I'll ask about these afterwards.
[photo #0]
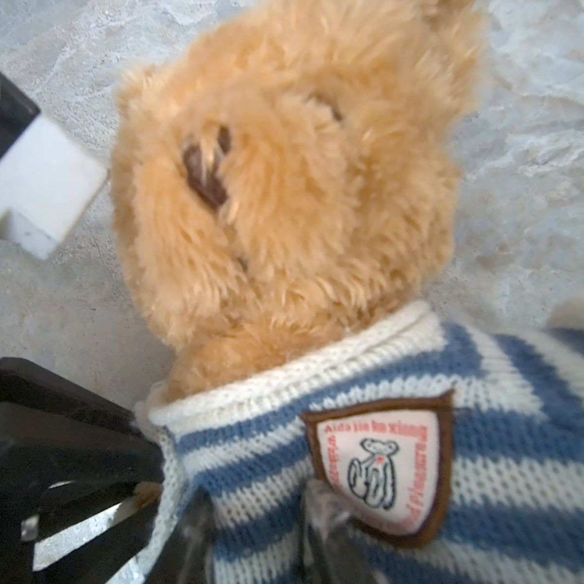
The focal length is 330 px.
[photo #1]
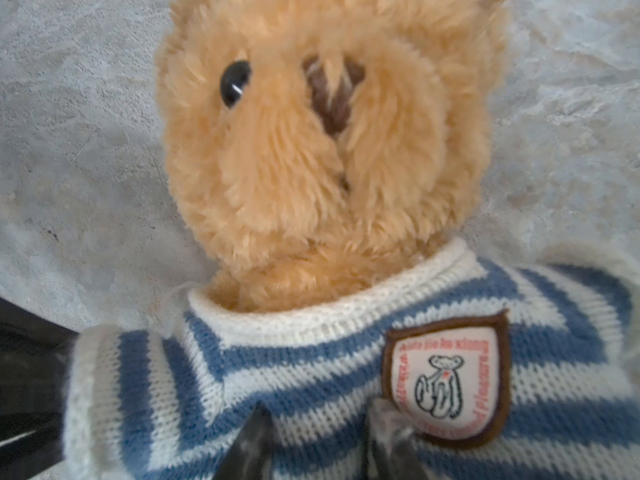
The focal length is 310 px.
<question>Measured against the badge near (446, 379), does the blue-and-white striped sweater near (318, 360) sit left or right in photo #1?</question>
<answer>Left.</answer>
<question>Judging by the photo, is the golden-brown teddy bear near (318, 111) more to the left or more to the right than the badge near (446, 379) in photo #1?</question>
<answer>Left.</answer>
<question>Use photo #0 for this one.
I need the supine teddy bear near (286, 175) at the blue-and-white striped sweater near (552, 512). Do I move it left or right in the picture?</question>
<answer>Right.</answer>
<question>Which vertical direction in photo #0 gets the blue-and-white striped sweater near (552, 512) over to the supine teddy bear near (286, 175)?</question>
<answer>Up.</answer>
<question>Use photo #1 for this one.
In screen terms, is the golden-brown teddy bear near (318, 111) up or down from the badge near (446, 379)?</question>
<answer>Up.</answer>
